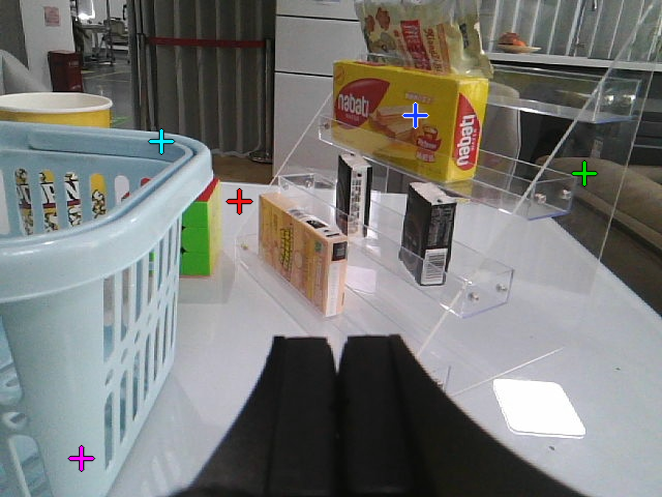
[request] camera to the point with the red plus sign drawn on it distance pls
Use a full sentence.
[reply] The distance from the camera to the point with the red plus sign drawn on it is 818mm.
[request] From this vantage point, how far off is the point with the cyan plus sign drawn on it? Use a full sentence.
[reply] Relative to the camera, the point with the cyan plus sign drawn on it sits at a depth of 378mm.
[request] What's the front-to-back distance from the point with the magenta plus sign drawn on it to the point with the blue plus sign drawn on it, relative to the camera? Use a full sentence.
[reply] From the camera, the point with the blue plus sign drawn on it is more distant than the point with the magenta plus sign drawn on it by 208mm.
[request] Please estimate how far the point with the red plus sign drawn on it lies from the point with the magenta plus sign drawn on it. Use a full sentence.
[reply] The distance of the point with the red plus sign drawn on it from the point with the magenta plus sign drawn on it is about 577mm.
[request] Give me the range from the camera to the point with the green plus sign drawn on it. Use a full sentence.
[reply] The camera sees the point with the green plus sign drawn on it at a depth of 405mm.
